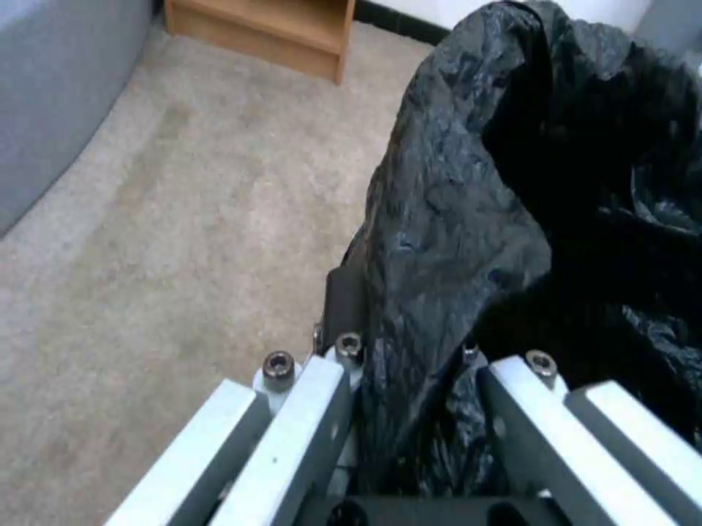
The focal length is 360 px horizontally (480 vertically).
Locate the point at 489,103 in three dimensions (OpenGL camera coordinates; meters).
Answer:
(0.047, 0.041, -0.122)

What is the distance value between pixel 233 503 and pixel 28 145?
0.582 m

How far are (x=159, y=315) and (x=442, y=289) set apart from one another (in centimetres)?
44.7

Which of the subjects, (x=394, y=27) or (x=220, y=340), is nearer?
(x=220, y=340)

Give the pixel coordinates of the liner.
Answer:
(454, 219)

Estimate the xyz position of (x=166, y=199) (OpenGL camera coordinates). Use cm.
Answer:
(-28.7, 7.3, -55.0)

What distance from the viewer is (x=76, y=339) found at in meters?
0.413

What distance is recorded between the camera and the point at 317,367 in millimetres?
93

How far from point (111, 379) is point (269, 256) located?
0.229m

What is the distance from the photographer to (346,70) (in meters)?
0.899

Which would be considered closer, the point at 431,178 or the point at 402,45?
the point at 431,178

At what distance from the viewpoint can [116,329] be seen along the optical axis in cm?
43.0

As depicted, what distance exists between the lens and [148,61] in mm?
721

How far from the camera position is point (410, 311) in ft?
0.316

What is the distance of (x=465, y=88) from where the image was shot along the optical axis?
0.121m

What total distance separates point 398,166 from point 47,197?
0.591 meters

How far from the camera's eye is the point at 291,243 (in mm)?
565

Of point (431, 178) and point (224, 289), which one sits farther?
point (224, 289)
